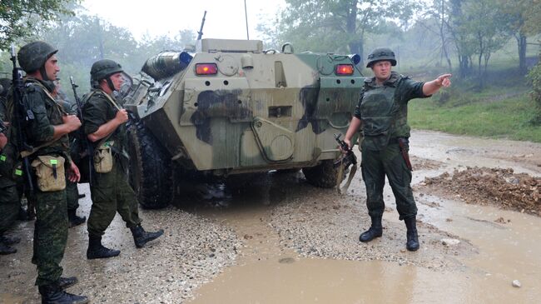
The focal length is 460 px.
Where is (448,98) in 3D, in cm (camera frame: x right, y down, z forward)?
(716, -215, 1834)

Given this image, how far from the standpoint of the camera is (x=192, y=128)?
448 centimetres

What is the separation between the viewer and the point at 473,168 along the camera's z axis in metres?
6.62

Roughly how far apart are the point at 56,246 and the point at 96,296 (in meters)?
0.46

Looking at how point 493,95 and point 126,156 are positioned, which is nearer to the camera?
point 126,156

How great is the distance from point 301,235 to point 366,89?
1.45 meters

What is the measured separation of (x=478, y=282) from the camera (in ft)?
10.5

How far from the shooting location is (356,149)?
33.6 ft

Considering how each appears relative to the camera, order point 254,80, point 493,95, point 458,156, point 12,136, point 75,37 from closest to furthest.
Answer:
point 12,136
point 254,80
point 458,156
point 493,95
point 75,37

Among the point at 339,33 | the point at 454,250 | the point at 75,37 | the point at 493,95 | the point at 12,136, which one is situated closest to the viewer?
the point at 12,136

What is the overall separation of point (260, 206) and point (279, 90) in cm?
146

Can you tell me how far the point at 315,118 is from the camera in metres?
4.97

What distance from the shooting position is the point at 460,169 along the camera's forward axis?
23.7 ft

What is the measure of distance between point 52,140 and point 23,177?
300 millimetres

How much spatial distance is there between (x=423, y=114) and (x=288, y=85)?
41.4ft

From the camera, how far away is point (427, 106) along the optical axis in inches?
723

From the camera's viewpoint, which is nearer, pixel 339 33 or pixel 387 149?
pixel 387 149

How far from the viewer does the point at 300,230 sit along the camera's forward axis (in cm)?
436

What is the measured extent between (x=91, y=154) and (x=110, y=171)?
7.6 inches

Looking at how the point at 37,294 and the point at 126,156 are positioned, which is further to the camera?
the point at 126,156

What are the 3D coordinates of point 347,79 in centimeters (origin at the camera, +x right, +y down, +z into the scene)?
(83, -78, 493)

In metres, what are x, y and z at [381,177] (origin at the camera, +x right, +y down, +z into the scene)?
(0.98, 0.23, 4.02)

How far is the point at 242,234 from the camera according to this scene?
4.42 meters
